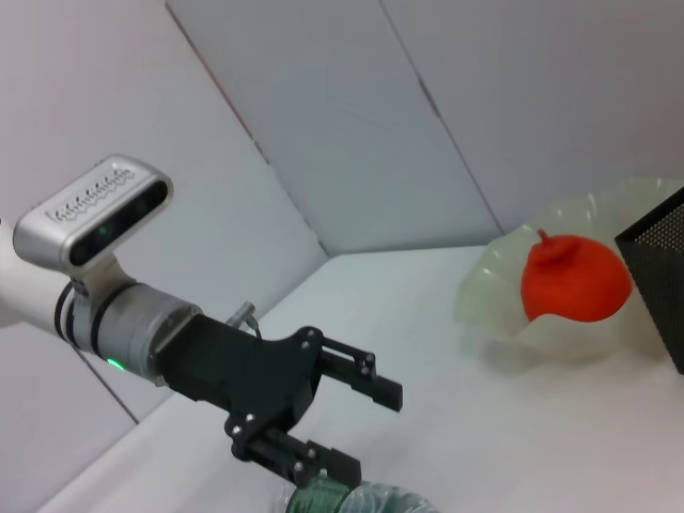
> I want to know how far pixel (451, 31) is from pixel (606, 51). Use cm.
15.8cm
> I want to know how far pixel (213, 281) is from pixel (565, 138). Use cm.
57.5cm
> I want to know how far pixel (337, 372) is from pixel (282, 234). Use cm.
65.7cm
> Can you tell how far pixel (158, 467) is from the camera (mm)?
764mm
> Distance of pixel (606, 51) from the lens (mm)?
543mm
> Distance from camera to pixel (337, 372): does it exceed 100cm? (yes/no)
no
